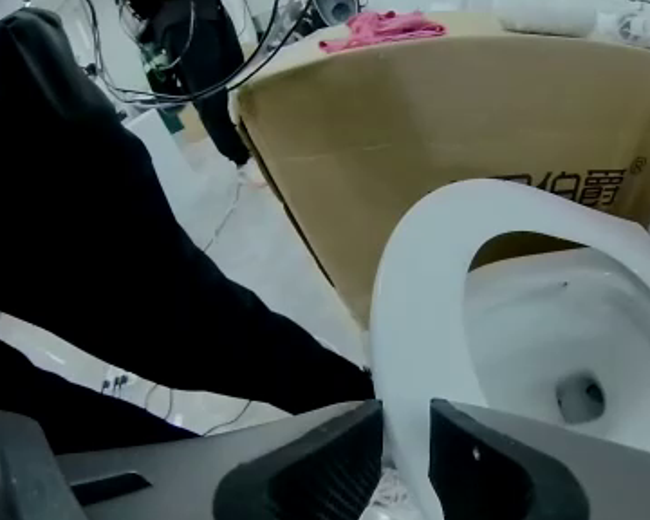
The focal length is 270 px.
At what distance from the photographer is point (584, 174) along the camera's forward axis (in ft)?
0.918

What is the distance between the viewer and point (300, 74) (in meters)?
0.275

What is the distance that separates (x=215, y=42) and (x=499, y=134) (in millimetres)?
1271

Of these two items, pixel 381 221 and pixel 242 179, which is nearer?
pixel 381 221

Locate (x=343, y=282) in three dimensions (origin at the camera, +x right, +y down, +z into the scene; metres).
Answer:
(0.038, 0.046, 0.562)

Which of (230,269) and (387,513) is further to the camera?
(230,269)

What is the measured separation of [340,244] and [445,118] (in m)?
0.268

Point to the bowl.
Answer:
(573, 336)

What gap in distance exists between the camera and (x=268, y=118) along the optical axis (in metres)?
0.322

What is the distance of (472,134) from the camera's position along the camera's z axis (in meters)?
0.290

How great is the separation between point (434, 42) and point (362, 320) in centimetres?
59.6

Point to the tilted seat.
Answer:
(419,264)

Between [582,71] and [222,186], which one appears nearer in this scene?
[582,71]

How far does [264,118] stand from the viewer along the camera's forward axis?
32.2 centimetres

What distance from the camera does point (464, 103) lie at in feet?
0.864

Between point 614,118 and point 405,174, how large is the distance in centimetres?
31.1

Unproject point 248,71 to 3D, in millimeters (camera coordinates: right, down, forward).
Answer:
(-104, -227, 307)

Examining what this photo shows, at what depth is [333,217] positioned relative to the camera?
0.434m

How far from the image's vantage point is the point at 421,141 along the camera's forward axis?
1.024 feet
